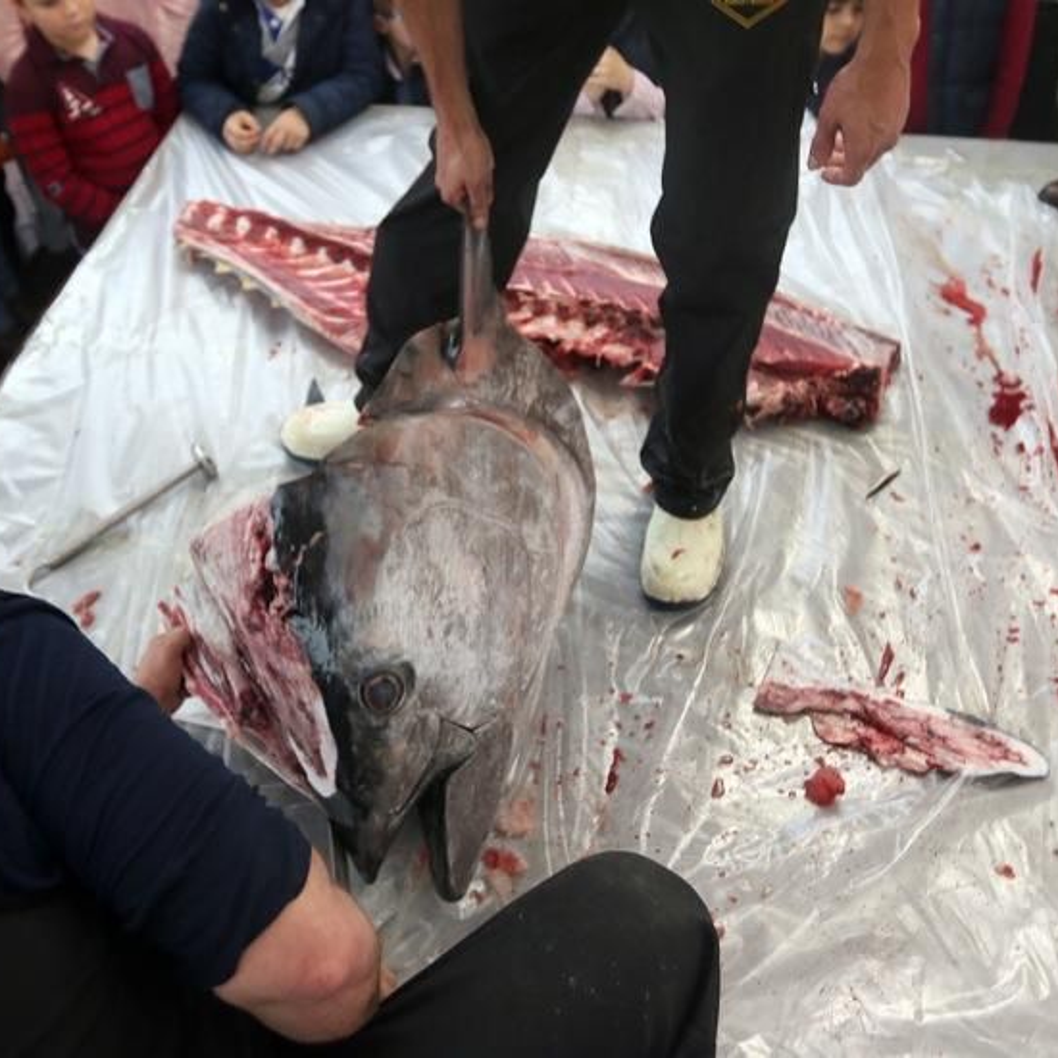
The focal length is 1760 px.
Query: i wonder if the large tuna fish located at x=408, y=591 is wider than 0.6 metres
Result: no
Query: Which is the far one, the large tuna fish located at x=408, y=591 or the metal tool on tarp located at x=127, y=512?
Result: the metal tool on tarp
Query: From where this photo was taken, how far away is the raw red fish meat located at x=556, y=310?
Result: 2.79 metres
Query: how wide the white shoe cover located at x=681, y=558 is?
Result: 0.12 metres
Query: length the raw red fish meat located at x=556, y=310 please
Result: 1.15 metres
